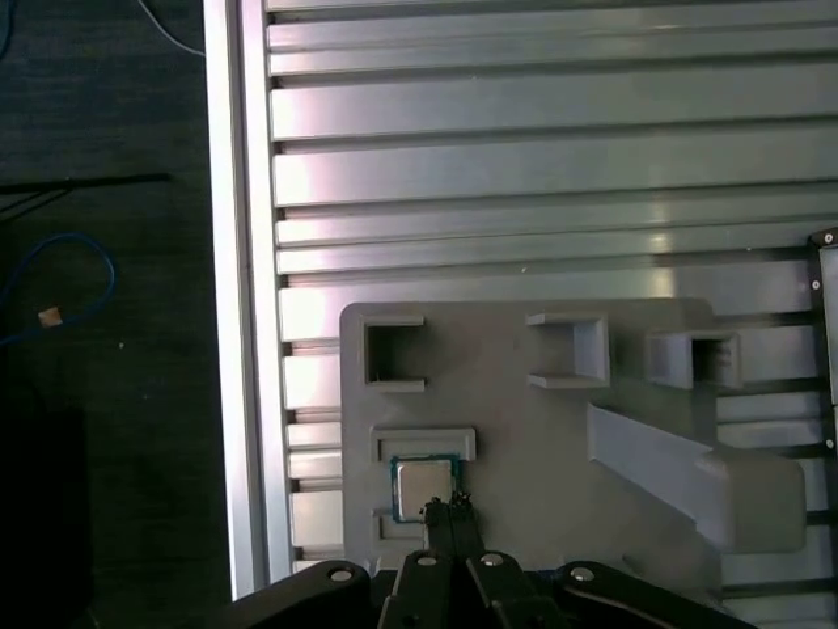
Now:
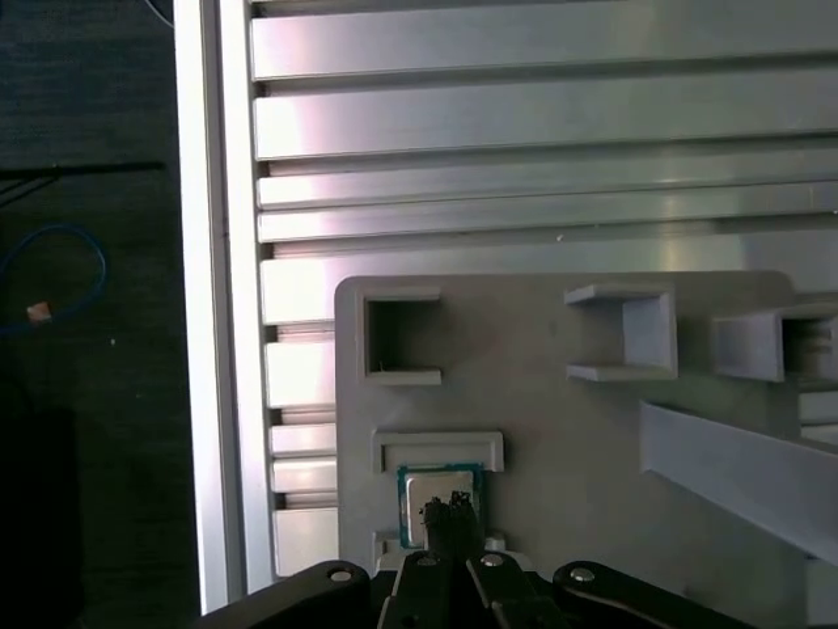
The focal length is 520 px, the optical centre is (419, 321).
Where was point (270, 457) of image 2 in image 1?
[287, 450]
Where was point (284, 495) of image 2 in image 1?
[298, 481]
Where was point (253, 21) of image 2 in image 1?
[272, 92]
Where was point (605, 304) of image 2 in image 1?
[558, 326]
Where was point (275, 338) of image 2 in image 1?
[290, 352]
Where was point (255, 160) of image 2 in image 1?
[274, 206]
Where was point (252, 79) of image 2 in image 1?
[271, 139]
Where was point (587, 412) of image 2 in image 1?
[544, 413]
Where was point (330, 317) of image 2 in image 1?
[336, 335]
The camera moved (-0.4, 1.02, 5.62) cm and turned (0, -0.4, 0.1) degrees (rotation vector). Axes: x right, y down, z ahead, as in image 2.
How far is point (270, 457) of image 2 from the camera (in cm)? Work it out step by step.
Same point in image 1: (287, 450)
Lens distortion: small
Without the rotation = (287, 450) rotated by (0, 0.4, -0.1) degrees = (291, 450)
Shift in x = 291 - 270 = 21 px
Pixels from centre = 291 - 419 = -128 px
Depth = (focal length * move right - pixels from centre * move ahead) / shift = (520 * (-0.4) - (-128) * 5.62) / 21 = (-208 - (-719.36)) / 21 = 511.36 / 21 = 24.4 cm
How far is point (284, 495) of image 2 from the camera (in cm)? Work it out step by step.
Same point in image 1: (298, 481)
Lens distortion: small
Without the rotation = (298, 481) rotated by (0, 0.4, -0.1) degrees = (302, 481)
Shift in x = 302 - 284 = 18 px
Pixels from centre = 302 - 419 = -117 px
Depth = (focal length * move right - pixels from centre * move ahead) / shift = (520 * (-0.4) - (-117) * 5.62) / 18 = (-208 - (-657.54)) / 18 = 449.54 / 18 = 25.0 cm
